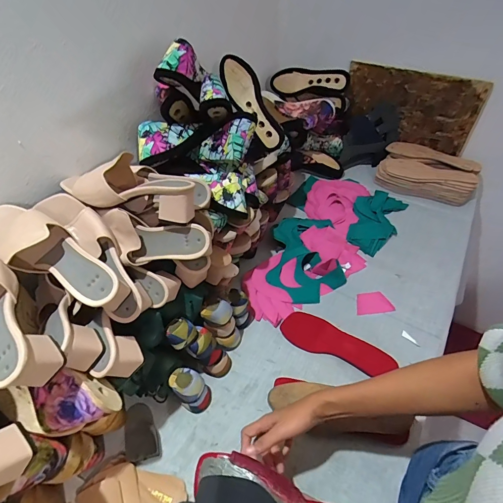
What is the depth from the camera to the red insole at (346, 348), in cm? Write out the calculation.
Edge pixels: (284, 319), (396, 369)
Real size across the line of sight ≈ 25.0 cm
Size in pixels = √((396 − 284)² + (369 − 319)²) = 123 px
Focal length ≈ 340 px
Distance = focal length × real size ÷ size in pixels = 340 × 25.0 ÷ 123 = 69.1 cm
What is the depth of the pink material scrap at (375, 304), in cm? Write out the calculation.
Edge pixels: (356, 311), (394, 307)
Real size across the line of sight ≈ 8.7 cm
Size in pixels = √((394 − 356)² + (311 − 307)²) = 38 px
Distance = focal length × real size ÷ size in pixels = 340 × 8.7 ÷ 38 = 77.8 cm
